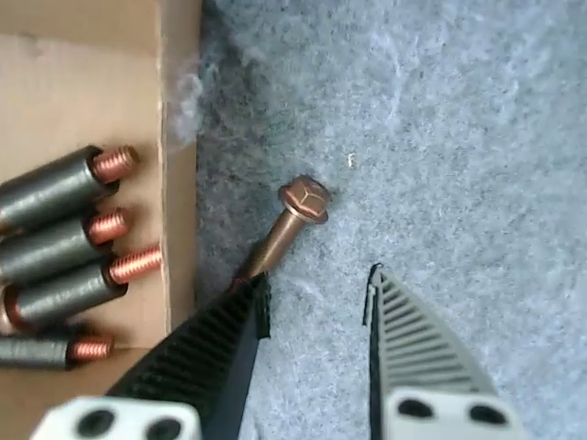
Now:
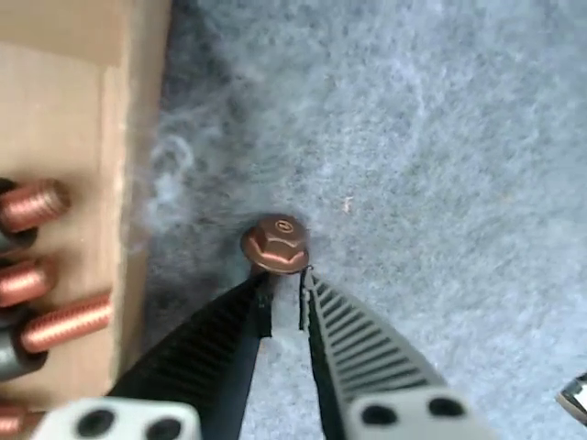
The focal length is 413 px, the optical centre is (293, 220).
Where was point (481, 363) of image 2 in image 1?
[517, 327]
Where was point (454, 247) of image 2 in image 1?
[459, 200]
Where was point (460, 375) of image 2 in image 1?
[496, 340]
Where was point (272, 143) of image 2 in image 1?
[281, 110]
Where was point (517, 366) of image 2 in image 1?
[559, 333]
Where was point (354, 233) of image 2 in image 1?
[362, 187]
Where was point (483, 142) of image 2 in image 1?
[467, 98]
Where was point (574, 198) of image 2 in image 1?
[576, 149]
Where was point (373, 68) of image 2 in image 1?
[355, 41]
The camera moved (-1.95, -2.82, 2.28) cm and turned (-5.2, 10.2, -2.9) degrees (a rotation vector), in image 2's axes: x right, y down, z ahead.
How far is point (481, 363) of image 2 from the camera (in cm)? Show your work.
In image 1: (517, 327)
Lens distortion: small
With the camera's turn undone = (517, 327) rotated by (5.2, -10.2, 2.9) degrees = (422, 290)
Parallax in y = 290 - 363 = -73 px
Pixels from centre = 290 - 220 = 70 px
Depth = (focal length × move down - pixels from centre × move ahead) / parallax = (413 × (-2.82) - 70 × 2.28) / (-73) = (-1164.66 - 159.6) / (-73) = -1324.26 / (-73) = 18.1 cm
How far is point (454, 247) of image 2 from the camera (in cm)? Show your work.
In image 1: (459, 200)
Lens distortion: small
With the camera's turn undone = (459, 200) rotated by (5.2, -10.2, 2.9) degrees = (381, 170)
Parallax in y = 170 - 247 = -77 px
Pixels from centre = 170 - 220 = -50 px
Depth = (focal length × move down - pixels from centre × move ahead) / parallax = (413 × (-2.82) - (-50) × 2.28) / (-77) = (-1164.66 - (-114)) / (-77) = -1050.66 / (-77) = 13.6 cm
